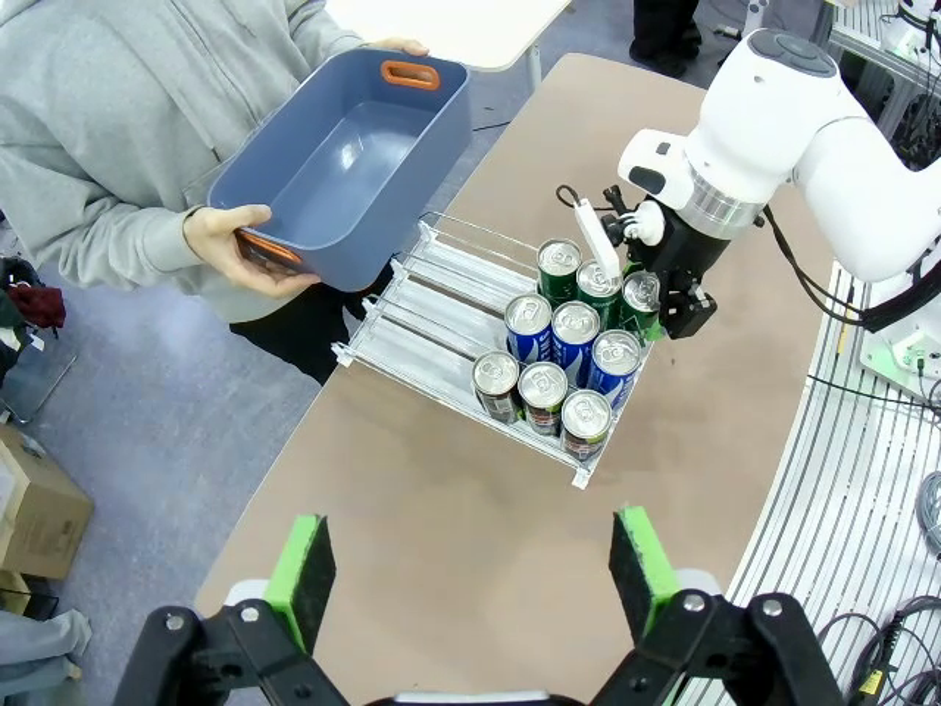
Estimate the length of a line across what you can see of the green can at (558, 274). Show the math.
Physical size ≈ 4.2 cm
Edges: (538, 274), (575, 274)
Apparent size = 575 - 538 = 37 px
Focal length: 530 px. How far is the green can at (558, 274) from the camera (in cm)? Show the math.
Distance = focal length · physical size / apparent size = 530 · 4.2 / 37 = 60.2 cm
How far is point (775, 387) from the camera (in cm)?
62.7
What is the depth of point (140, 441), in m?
1.732
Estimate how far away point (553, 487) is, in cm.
62.4
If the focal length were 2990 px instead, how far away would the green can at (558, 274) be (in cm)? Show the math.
Distance = focal length · physical size / apparent size = 2990 · 4.2 / 37 = 339.4 cm
